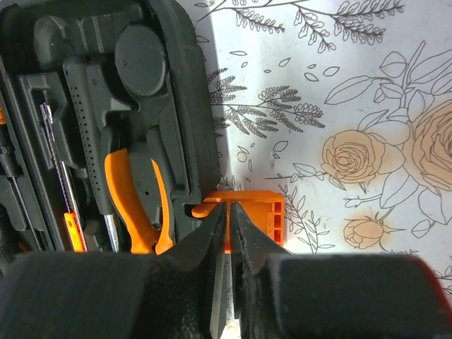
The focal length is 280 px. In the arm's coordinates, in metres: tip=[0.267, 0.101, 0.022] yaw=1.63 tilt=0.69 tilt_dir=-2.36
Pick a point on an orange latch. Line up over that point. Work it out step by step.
Orange latch: pixel (263, 205)
Spot straight below the gripper: (238, 197)
Offset right in the picture ≈ 0.018 m
Offset up in the picture ≈ 0.003 m
Picture right, in the arm's axes = (cos(yaw), sin(yaw)) = (cos(1.63), sin(1.63)) = (-0.059, 0.998)
Picture up, in the arm's axes = (-sin(yaw), cos(yaw)) = (-0.998, -0.059)
Move = offset right · picture right + offset up · picture up = 0.018 · (-0.059, 0.998) + 0.003 · (-0.998, -0.059) = (-0.004, 0.018) m
Target = tip + move = (0.267, 0.101) + (-0.004, 0.018) = (0.263, 0.119) m
Distance to move = √((-0.004)² + 0.018²) = 0.018 m
Lined up already (within 0.02 m)? 0.018 < 0.02, so yes
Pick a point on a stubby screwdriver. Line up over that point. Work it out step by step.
Stubby screwdriver: pixel (11, 169)
Spot straight below the gripper: (238, 197)
Offset right in the picture ≈ -0.185 m
Offset up in the picture ≈ -0.005 m, ignoring height (the point only appears above the landing spot because of the viewpoint)
Picture right, in the arm's axes = (cos(yaw), sin(yaw)) = (cos(1.63), sin(1.63)) = (-0.059, 0.998)
Picture up, in the arm's axes = (-sin(yaw), cos(yaw)) = (-0.998, -0.059)
Move = offset right · picture right + offset up · picture up = -0.185 · (-0.059, 0.998) + (-0.005) · (-0.998, -0.059) = (0.016, -0.184) m
Target = tip + move = (0.267, 0.101) + (0.016, -0.184) = (0.283, -0.083) m
Distance to move = √(0.016² + (-0.184)²) = 0.185 m
Lined up already (within 0.02 m)? 0.185 ≥ 0.02, so no
